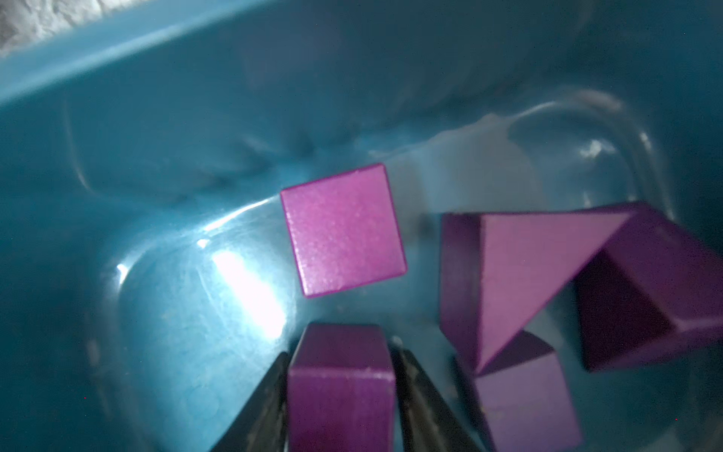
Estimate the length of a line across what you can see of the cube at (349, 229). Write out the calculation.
Physical size ≈ 2.9 cm
Edges: (291, 244), (396, 218)
Apparent size = √((396 - 291)² + (244 - 218)²) = 108 px
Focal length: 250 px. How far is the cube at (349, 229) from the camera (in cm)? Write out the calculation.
Distance = focal length · physical size / apparent size = 250 · 2.9 / 108 = 6.7 cm
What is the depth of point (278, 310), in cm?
9.9
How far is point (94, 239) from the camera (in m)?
0.091
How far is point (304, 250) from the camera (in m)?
0.068
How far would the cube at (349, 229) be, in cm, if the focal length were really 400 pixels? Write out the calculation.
Distance = focal length · physical size / apparent size = 400 · 2.9 / 108 = 10.7 cm
